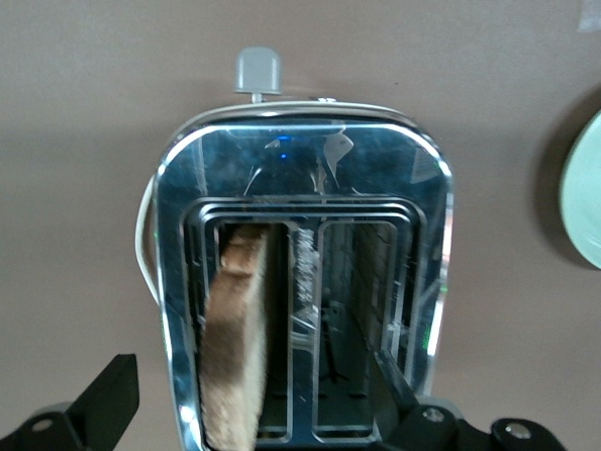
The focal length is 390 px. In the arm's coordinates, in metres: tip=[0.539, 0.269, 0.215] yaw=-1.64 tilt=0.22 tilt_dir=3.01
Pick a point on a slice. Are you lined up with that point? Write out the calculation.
Slice: at (234, 350)
Going straight down, the gripper lands at: (259, 335)
Offset right in the image ≈ -0.009 m
Offset up in the image ≈ 0.003 m
Image right, in the arm's axes = (cos(yaw), sin(yaw)) = (cos(-1.64), sin(-1.64)) = (-0.069, -0.998)
Image up, in the arm's axes = (-sin(yaw), cos(yaw)) = (0.998, -0.069)
Move = offset right · image right + offset up · image up = -0.009 · (-0.069, -0.998) + 0.003 · (0.998, -0.069) = (0.004, 0.009) m
Target = tip + move = (0.539, 0.269) + (0.004, 0.009) = (0.543, 0.278) m
Distance to move = √(0.004² + 0.009²) = 0.010 m
Lined up (within 0.02 m)? 0.010 < 0.02, so yes
